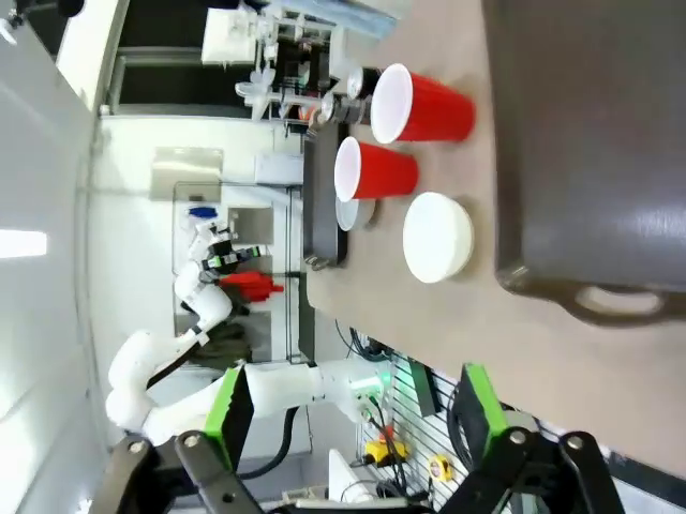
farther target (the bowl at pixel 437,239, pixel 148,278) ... pixel 148,278
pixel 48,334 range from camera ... 9 feet
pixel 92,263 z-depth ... 12 feet
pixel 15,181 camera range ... 7 feet
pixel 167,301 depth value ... 13 feet
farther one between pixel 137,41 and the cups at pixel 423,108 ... pixel 137,41
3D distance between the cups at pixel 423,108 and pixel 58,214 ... 12 feet
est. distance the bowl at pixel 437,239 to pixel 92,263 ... 14 feet
